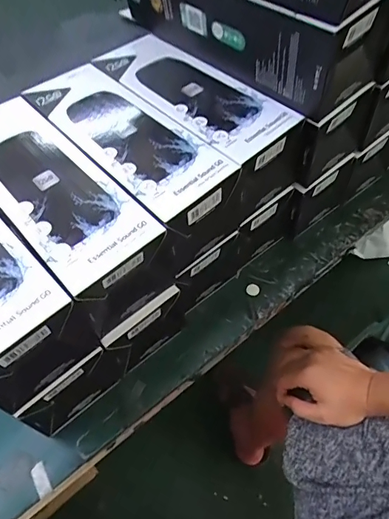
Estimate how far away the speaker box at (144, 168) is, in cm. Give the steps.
Edge pixels: (75, 69), (225, 238)
Actual size ≈ 19.7 cm
Apparent size = √((225 - 75)² + (238 - 69)²) = 226 px
Focal length ≈ 420 px
Depth = focal length × actual size / apparent size = 420 × 19.7 / 226 = 36.6 cm
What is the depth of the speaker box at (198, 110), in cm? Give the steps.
Edge pixels: (147, 34), (288, 187)
Actual size ≈ 19.4 cm
Apparent size = √((288 - 147)² + (187 - 34)²) = 208 px
Depth = focal length × actual size / apparent size = 420 × 19.4 / 208 = 39.2 cm
